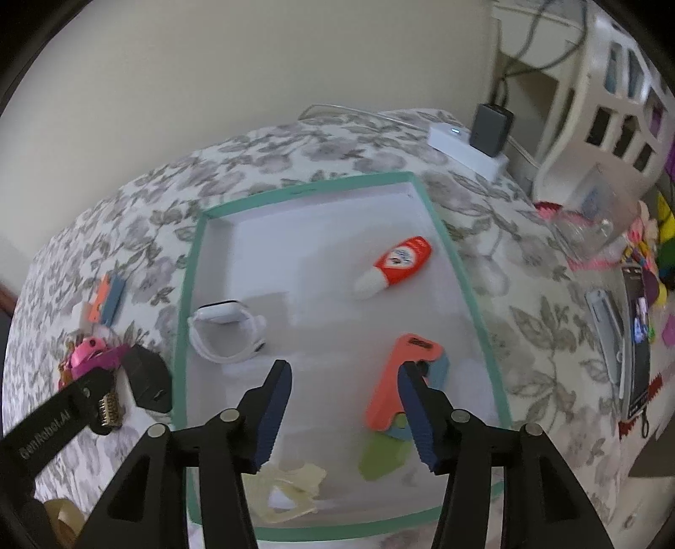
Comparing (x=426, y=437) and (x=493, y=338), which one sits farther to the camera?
(x=493, y=338)

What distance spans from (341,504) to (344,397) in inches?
3.25

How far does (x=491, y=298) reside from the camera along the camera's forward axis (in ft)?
0.676

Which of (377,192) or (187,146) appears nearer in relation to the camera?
(377,192)

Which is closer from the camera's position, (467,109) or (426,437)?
(426,437)

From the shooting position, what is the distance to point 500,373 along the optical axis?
0.148 meters

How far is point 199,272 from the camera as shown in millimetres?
223

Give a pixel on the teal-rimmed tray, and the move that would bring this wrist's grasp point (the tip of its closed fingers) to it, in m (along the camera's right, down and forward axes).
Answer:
[295,192], offset (-0.050, -0.145, 0.121)

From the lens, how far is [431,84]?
0.360 m

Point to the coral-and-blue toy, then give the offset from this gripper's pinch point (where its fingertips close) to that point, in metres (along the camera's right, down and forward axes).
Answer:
(389, 394), offset (0.030, 0.027, 0.031)

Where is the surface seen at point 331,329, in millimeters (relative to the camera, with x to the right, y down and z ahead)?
(-8, 25, 203)

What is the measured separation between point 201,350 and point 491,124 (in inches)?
15.26

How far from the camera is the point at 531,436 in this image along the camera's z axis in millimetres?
55

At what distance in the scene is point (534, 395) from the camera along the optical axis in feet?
0.533

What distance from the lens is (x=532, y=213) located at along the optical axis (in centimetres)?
25.4

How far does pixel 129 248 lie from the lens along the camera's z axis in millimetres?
279

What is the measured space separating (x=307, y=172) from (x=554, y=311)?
32.7 cm

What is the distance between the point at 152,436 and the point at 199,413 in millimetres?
140

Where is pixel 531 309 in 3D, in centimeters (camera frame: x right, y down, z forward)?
(17.8, 1.1, 19.7)
